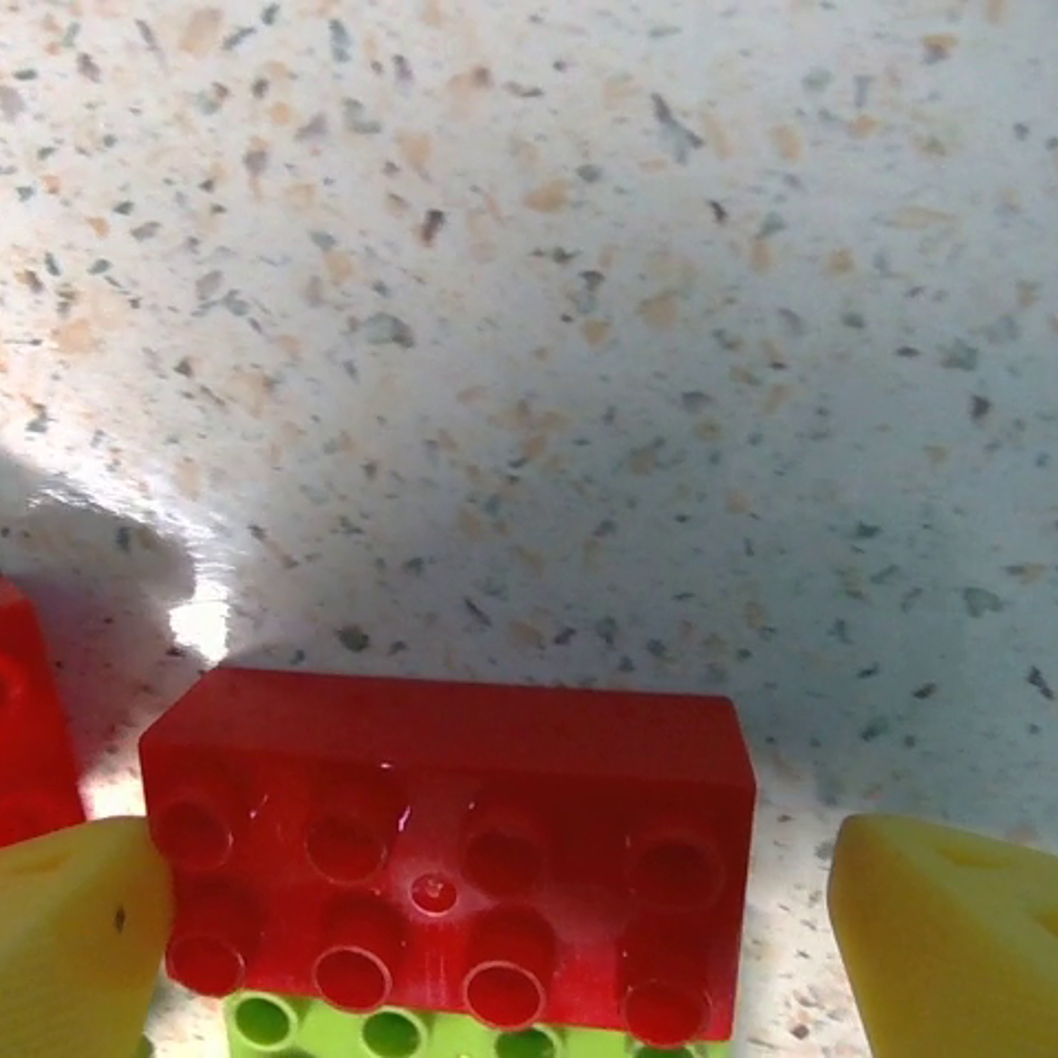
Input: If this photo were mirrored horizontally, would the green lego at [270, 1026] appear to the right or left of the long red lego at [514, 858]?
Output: right
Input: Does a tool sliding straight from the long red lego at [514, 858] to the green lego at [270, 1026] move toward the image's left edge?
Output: yes
